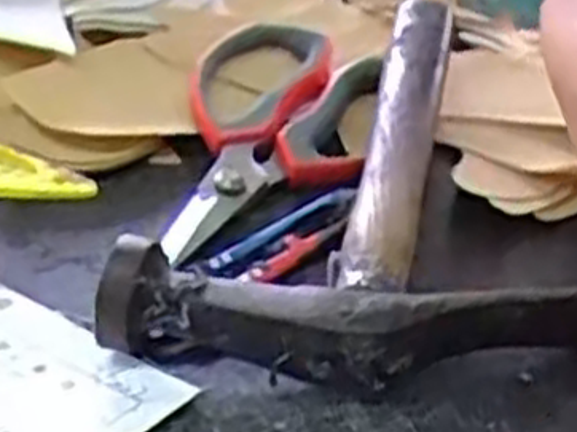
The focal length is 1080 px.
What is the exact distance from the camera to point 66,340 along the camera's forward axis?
1.065 feet

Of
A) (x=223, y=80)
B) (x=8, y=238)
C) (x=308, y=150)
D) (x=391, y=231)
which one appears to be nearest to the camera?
(x=391, y=231)

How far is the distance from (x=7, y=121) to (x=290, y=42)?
145mm

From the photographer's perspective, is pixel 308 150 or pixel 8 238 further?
pixel 308 150

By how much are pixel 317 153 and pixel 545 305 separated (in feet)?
0.433

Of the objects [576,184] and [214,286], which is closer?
[214,286]

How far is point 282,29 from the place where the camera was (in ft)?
1.684

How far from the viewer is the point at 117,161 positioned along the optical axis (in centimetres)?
42.2

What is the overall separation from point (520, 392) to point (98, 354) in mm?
123

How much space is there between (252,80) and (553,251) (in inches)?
6.34

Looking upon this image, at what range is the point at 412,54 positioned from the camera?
0.453 metres

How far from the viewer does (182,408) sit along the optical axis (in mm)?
297

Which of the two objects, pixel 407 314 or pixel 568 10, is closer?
pixel 407 314

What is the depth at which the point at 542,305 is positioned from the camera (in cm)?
31.4

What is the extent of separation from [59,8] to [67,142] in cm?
9.0

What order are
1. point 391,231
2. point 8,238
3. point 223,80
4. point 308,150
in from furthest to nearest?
point 223,80, point 308,150, point 8,238, point 391,231

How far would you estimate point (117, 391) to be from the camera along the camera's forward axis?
0.304 m

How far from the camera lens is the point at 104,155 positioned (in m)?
0.421

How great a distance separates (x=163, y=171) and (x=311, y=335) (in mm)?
153

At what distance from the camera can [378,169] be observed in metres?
0.373

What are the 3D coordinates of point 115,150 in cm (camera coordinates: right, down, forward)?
(-6.6, -2.5, 42.2)

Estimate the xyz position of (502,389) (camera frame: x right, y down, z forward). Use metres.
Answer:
(0.062, 0.051, 0.311)

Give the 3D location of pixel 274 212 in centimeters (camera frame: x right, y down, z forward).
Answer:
(-0.5, -0.1, 38.7)
